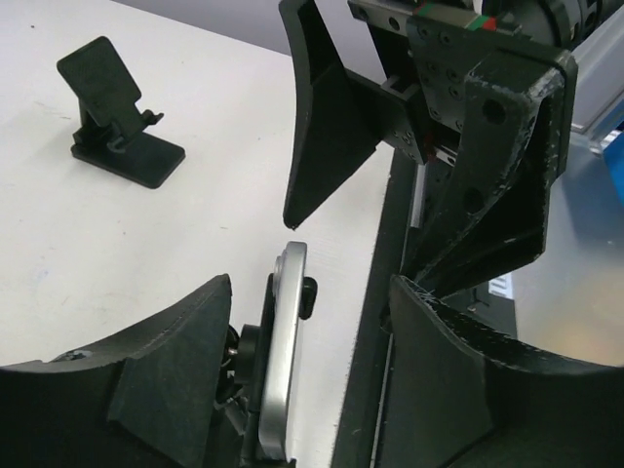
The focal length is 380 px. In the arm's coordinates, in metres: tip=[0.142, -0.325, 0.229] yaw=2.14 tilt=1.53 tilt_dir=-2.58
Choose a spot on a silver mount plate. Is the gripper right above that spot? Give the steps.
Silver mount plate: at (284, 332)
Spot straight below the gripper: (267, 413)
Gap right in the picture ~ -0.007 m (as if seen from straight overhead; perspective puts the point's pixel right of the landing spot)
Gap up in the picture ~ -0.015 m (as if seen from straight overhead; perspective puts the point's pixel above the landing spot)
Picture right, in the arm's axes = (cos(yaw), sin(yaw)) = (cos(2.14), sin(2.14)) = (-0.539, 0.842)
Picture up, in the arm's axes = (-sin(yaw), cos(yaw)) = (-0.842, -0.539)
Move = gap right * picture right + gap up * picture up = -0.007 * (-0.539, 0.842) + (-0.015) * (-0.842, -0.539) = (0.016, 0.002) m
Target = tip + move = (0.142, -0.325) + (0.016, 0.002) = (0.158, -0.323) m
Distance to move = sqrt(0.016**2 + 0.002**2) = 0.016 m
Lined up (within 0.02 m)? 0.016 < 0.02, so yes
